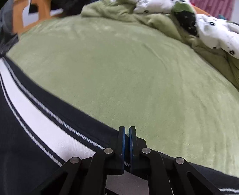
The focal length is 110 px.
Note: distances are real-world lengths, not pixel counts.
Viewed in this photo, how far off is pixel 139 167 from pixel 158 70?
199 millimetres

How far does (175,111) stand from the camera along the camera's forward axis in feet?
0.508

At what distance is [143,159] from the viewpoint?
0.069m

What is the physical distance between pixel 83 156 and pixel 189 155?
0.134 meters

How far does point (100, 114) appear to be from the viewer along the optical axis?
0.141 metres

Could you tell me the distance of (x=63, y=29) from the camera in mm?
379

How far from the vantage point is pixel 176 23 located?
0.378 metres

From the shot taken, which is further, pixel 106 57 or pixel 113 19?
pixel 113 19

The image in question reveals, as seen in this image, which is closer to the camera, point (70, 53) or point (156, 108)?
point (156, 108)

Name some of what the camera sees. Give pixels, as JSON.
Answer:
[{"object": "black pants", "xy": [19, 149]}]

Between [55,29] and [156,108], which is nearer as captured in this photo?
[156,108]

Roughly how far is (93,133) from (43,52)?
11.49 inches

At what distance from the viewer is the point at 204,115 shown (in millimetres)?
154

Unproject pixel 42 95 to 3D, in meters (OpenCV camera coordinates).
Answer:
(-0.119, -0.005, 0.135)

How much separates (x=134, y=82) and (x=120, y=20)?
1.664 feet

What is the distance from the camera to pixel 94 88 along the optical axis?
16.9 cm

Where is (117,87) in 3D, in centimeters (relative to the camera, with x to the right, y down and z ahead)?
(-0.3, -1.6, 17.4)

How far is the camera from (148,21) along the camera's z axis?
0.436 m
